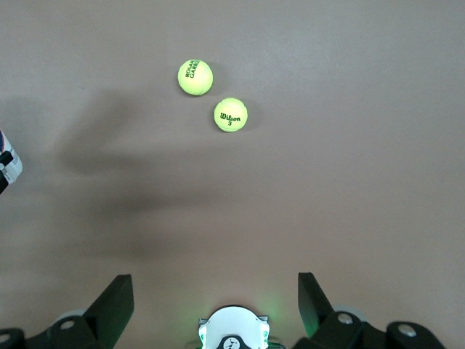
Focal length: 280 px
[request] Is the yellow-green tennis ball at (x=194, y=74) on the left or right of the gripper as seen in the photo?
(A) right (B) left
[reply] B
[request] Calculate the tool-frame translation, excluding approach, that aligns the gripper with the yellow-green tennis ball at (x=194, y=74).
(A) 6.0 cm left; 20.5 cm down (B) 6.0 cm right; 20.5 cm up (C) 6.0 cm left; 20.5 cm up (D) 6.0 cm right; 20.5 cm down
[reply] C
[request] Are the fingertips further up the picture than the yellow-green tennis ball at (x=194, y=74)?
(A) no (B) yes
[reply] A
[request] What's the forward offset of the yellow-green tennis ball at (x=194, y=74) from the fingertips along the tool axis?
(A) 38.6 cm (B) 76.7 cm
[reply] A
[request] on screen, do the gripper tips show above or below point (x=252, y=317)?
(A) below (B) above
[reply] B
